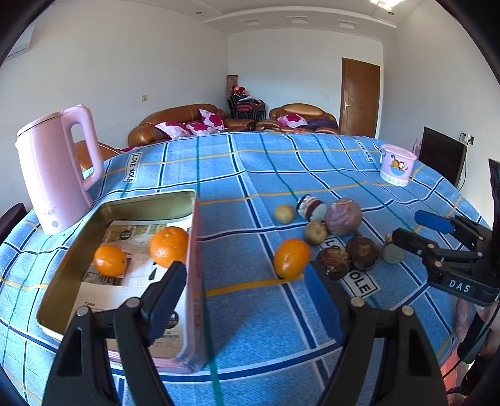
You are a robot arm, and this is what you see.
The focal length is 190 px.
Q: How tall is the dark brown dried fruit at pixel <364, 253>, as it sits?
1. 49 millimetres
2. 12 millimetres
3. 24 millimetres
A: 3
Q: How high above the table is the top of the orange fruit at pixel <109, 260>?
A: 32 millimetres.
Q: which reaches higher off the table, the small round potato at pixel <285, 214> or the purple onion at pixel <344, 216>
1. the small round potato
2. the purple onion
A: 2
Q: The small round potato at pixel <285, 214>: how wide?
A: 25 millimetres.
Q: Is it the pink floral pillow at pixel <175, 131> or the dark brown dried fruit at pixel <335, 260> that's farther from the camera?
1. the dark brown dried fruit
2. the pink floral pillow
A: 2
